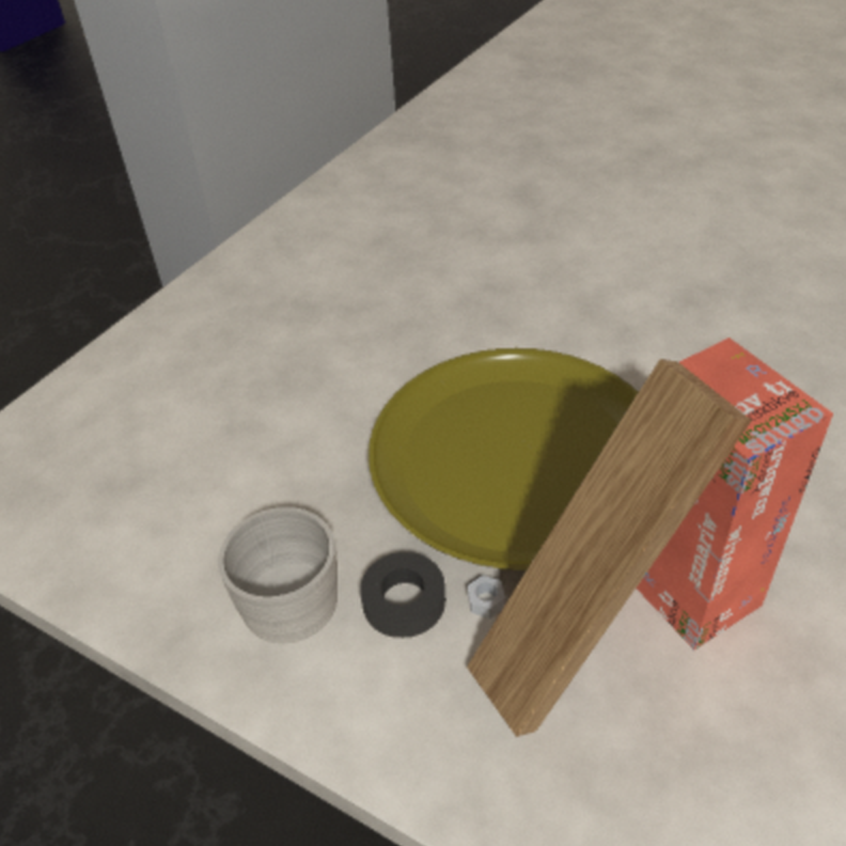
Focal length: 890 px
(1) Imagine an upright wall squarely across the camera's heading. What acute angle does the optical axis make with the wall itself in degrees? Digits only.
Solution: 45
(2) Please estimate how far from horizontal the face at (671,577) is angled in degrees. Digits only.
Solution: 90
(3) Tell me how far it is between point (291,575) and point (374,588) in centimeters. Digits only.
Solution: 7
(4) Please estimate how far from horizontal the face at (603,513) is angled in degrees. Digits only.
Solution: 57
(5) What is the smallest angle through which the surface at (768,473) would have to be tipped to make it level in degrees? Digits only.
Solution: 90
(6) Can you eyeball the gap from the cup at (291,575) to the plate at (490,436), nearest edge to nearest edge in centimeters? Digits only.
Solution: 6
